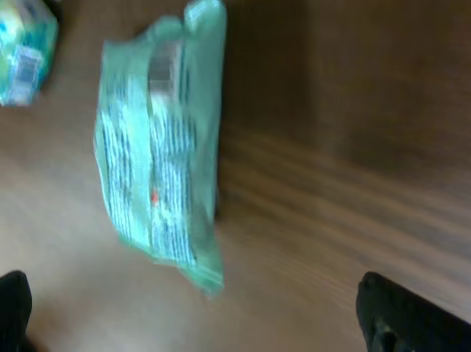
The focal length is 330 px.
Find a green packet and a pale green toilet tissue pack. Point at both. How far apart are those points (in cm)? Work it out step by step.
Green packet: at (17, 26), depth ≈ 19.9 cm
Pale green toilet tissue pack: at (159, 86), depth ≈ 13.3 cm
Gap across the image ≈ 10.9 cm
Depth gap = 19.9 - 13.3 = 6.6 cm
Straight-line distance = √(gap across the image² + depth gap²) = √(10.9² + 6.6²) = 12.7 cm
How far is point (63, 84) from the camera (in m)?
0.235
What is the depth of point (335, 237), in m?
0.138
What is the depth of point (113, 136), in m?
0.159
